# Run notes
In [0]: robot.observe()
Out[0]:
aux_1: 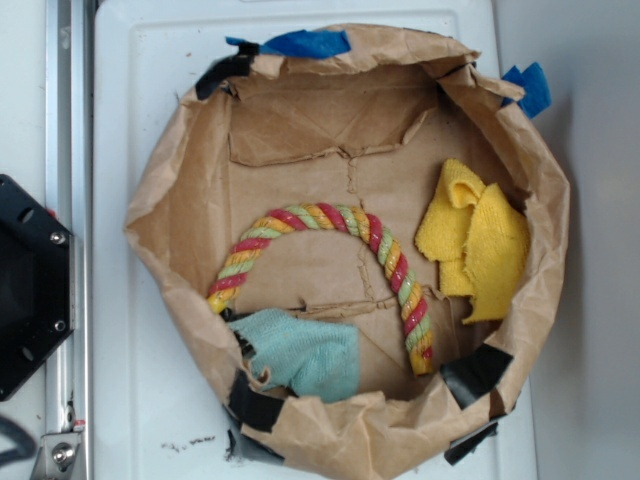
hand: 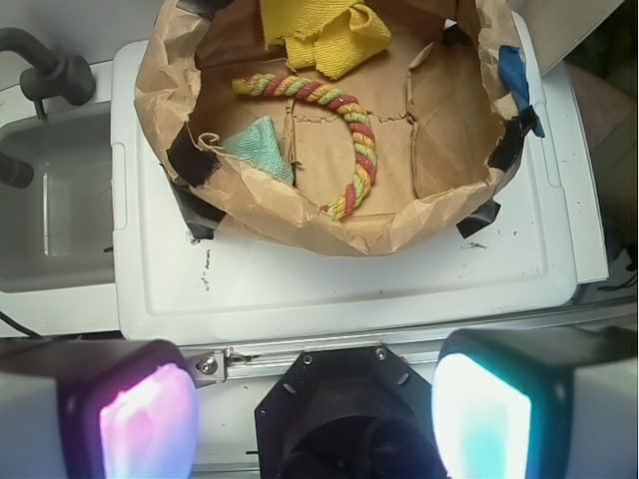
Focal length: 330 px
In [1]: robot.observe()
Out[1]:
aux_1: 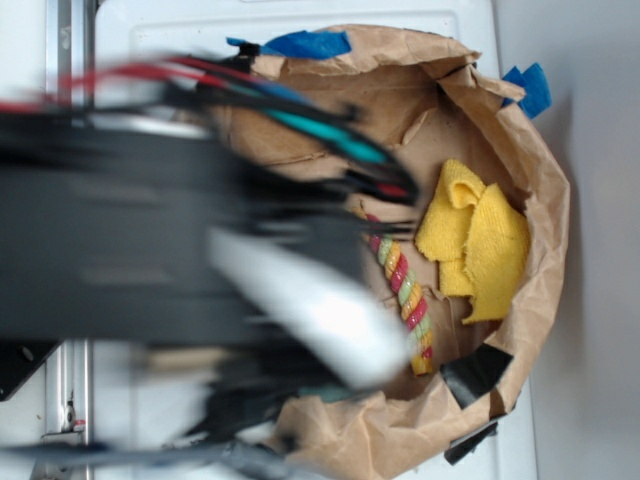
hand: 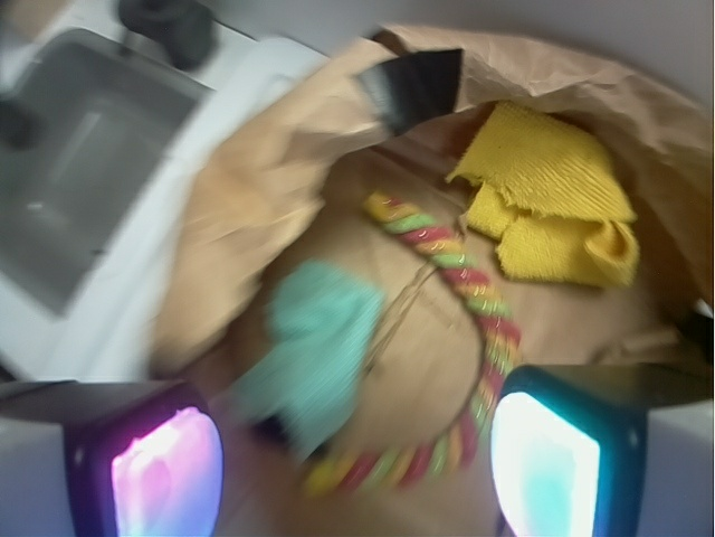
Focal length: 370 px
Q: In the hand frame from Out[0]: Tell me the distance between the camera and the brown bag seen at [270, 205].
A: ~16.9 cm.
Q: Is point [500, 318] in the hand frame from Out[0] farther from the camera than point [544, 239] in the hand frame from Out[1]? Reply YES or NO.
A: YES.
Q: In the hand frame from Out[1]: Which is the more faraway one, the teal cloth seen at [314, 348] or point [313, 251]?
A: Point [313, 251].
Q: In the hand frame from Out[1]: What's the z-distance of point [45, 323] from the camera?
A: ~23.8 cm.
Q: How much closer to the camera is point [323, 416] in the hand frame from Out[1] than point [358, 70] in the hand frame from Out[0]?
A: 14.4 cm.
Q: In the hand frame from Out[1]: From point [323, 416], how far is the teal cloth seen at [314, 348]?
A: ~3.0 cm.
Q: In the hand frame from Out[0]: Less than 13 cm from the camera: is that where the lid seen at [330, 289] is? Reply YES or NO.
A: NO.
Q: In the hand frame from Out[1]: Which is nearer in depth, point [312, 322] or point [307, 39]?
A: Point [312, 322].
